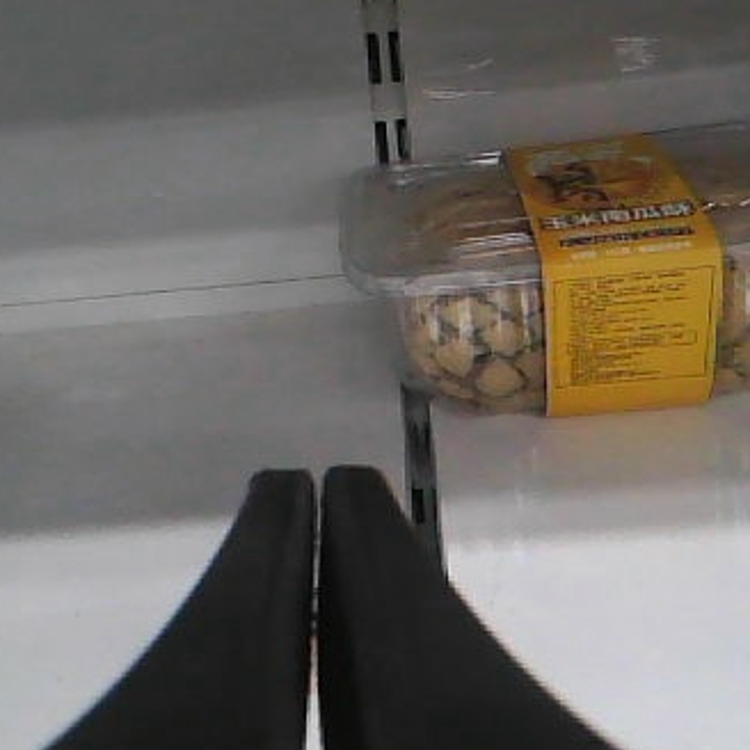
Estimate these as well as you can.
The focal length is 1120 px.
How far does the yellow label sit to either side of the jaws? No need to be exact. Reply in plain English. -> That's 13 cm to the right.
Still short of the yellow label after the jaws advance 73 cm straight ahead? (yes/no) -> No.
